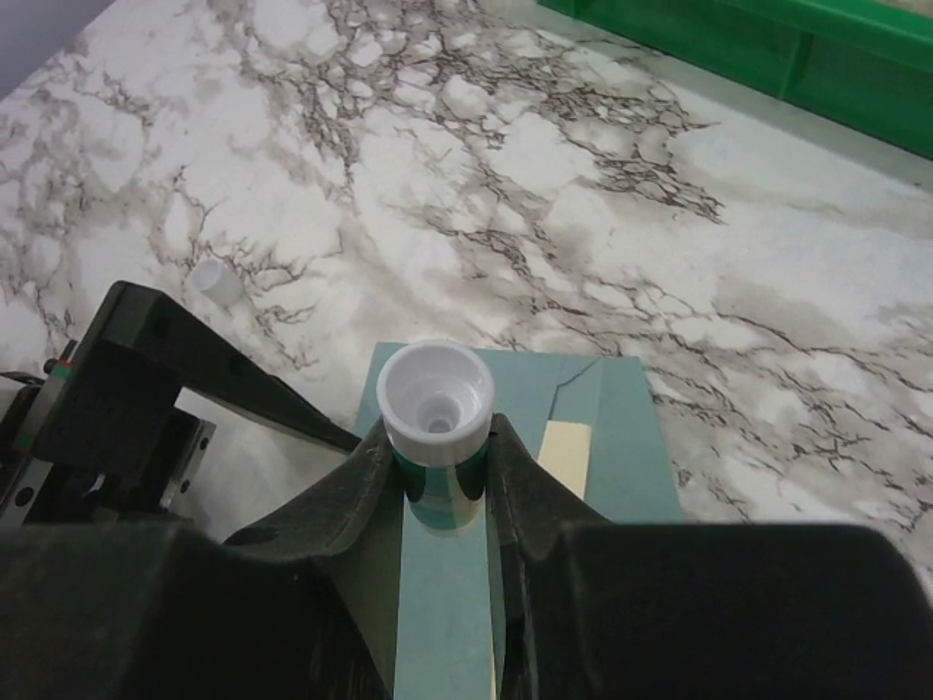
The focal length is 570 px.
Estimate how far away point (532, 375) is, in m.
0.255
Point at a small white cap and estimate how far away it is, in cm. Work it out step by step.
Position in the image: (212, 276)
Opposite edges: (198, 263), (235, 301)
Apparent size = sqrt((235 - 198)^2 + (301 - 263)^2) = 53 px
Physical size: about 2.8 cm
Distance from the camera = focal length * physical size / apparent size = 570 * 2.8 / 53 = 30.1 cm
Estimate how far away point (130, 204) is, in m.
0.386
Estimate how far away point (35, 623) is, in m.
0.031
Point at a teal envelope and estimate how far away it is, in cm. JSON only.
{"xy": [445, 627], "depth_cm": 22.4}
